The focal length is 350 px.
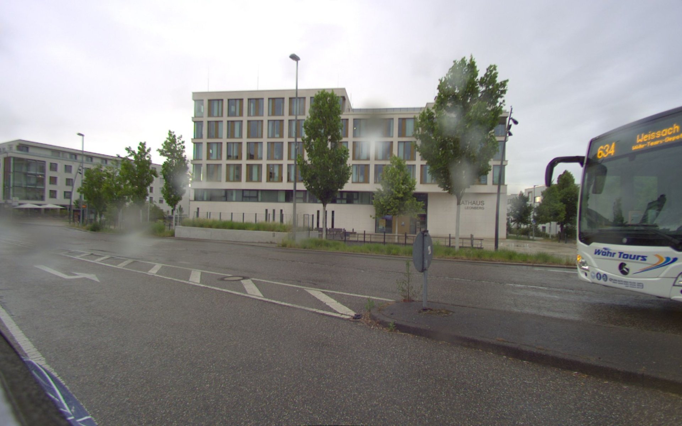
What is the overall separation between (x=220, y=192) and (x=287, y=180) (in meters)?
10.8

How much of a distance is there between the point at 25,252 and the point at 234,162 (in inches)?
1542

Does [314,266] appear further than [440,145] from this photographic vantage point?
No

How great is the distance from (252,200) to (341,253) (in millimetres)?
41550

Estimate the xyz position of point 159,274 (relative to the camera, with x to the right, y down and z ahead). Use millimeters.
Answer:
(-4715, 1635, 9468)

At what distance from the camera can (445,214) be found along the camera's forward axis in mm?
51165

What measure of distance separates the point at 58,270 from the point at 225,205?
44.8 meters

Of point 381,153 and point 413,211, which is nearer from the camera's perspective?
point 413,211

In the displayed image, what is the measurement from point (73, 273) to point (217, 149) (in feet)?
158

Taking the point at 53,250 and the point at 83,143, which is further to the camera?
the point at 83,143

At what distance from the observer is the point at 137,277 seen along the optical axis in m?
8.97

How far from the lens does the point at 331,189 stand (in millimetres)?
17793

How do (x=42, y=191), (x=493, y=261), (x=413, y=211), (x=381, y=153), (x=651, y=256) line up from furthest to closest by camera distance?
(x=42, y=191)
(x=381, y=153)
(x=413, y=211)
(x=493, y=261)
(x=651, y=256)

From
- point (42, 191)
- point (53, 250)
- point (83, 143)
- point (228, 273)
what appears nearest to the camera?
point (228, 273)

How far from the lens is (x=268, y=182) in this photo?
53.7 meters

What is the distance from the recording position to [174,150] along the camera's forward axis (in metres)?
25.9

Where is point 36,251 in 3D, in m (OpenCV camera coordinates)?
(-13.84, 1.79, 16.36)

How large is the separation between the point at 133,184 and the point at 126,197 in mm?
5146

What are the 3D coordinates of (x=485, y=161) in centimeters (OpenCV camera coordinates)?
(595, -194, 1407)

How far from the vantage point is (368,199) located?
54.5m

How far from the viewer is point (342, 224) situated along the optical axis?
53.0 m

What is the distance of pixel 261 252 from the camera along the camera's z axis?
53.0 feet

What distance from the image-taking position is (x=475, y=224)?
163 ft
